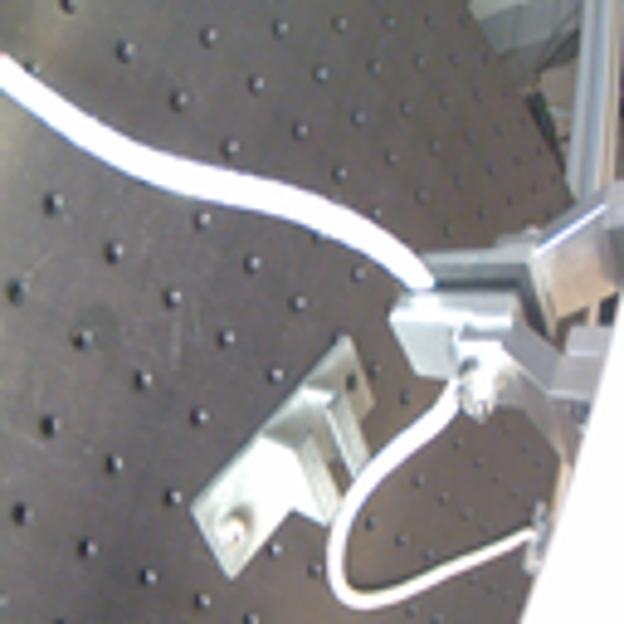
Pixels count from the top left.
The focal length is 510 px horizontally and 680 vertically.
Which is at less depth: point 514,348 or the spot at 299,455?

point 514,348

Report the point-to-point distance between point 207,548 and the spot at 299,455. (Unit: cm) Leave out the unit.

4.7

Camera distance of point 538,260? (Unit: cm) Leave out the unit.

11.9

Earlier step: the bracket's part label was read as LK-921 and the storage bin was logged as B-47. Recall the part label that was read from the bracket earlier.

The bracket's part label was read as LK-921.

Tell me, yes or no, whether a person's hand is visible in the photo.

No, there is no person's hand in view.

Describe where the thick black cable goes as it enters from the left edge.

The thick cable entering from the left is white, not black, and it runs to the metal assembly on the right.

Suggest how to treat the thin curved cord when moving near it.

Avoid snagging or pulling it.

